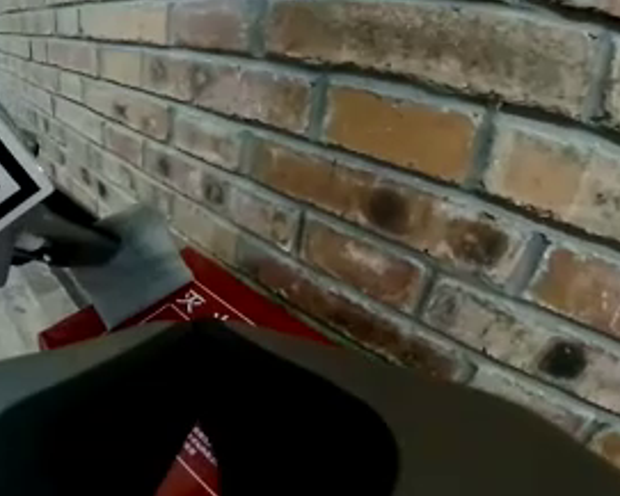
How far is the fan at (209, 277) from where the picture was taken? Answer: I can't spot any fan.
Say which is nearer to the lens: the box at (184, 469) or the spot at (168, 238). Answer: Of the two, the box at (184, 469) and the spot at (168, 238), the one nearest the camera is the box at (184, 469).
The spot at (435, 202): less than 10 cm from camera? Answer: no
